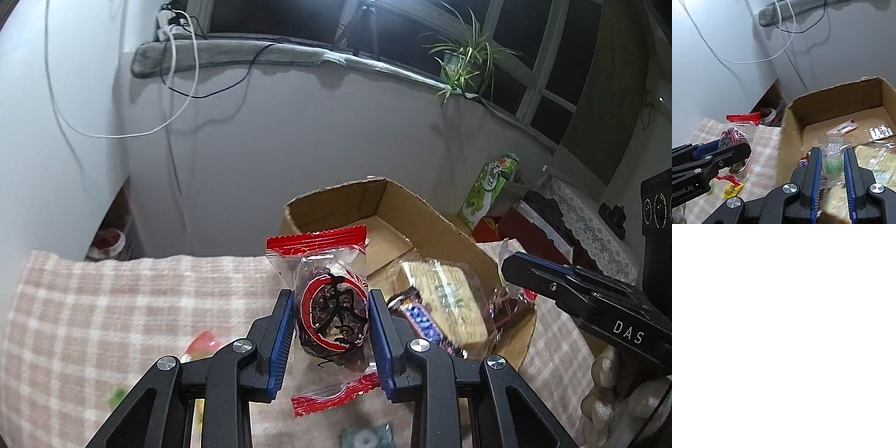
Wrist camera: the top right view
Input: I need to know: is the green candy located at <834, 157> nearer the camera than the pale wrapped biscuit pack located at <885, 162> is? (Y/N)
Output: Y
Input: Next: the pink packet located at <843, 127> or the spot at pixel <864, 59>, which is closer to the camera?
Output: the pink packet located at <843, 127>
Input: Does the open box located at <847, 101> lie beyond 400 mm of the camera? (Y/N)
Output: N
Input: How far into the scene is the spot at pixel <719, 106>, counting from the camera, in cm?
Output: 59.8 cm
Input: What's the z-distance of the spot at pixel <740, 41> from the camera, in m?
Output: 0.648 m
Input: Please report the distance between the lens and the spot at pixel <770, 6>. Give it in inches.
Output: 23.8 in
